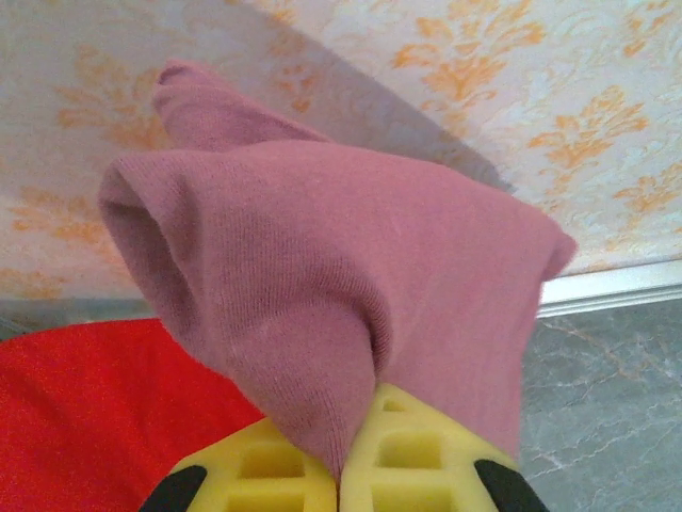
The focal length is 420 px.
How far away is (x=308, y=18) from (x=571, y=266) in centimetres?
29.2

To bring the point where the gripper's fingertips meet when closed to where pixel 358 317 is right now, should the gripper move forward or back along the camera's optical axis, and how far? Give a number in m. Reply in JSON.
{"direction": "back", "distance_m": 0.017}

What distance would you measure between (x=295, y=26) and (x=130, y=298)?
0.817ft

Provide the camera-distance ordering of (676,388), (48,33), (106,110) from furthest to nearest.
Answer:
(676,388)
(106,110)
(48,33)

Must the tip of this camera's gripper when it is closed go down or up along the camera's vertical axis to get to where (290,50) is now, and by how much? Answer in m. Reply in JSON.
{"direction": "up", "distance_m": 0.113}

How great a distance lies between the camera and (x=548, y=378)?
0.310 metres

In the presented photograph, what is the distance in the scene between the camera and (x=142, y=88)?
165 mm

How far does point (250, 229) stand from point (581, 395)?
0.321 meters

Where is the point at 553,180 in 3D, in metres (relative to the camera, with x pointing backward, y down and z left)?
(-0.245, -0.045, -0.128)

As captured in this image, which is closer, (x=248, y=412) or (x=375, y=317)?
(x=375, y=317)

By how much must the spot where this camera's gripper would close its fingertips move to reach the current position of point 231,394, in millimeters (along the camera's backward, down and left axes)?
(-171, 52, 67)

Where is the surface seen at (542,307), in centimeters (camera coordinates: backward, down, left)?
(-33.6, 4.1, -16.7)

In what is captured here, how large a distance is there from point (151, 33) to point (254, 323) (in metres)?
0.130

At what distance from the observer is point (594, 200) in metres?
0.266

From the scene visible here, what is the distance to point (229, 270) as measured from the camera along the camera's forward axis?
6.8 cm

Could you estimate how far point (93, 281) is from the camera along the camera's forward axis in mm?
292

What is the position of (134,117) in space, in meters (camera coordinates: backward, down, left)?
(-0.177, -0.059, 0.086)

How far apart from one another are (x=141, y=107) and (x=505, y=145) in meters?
0.174

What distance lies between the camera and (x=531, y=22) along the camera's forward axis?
158 millimetres

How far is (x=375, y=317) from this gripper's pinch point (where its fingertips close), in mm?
29

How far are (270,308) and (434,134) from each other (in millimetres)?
162

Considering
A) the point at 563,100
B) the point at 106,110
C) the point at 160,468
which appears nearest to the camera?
the point at 106,110

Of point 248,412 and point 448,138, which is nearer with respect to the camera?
point 448,138

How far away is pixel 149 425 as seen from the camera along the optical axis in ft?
0.858

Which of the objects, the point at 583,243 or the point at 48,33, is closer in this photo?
the point at 48,33

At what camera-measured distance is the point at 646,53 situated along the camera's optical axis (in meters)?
0.175

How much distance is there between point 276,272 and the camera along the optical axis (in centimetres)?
6.9
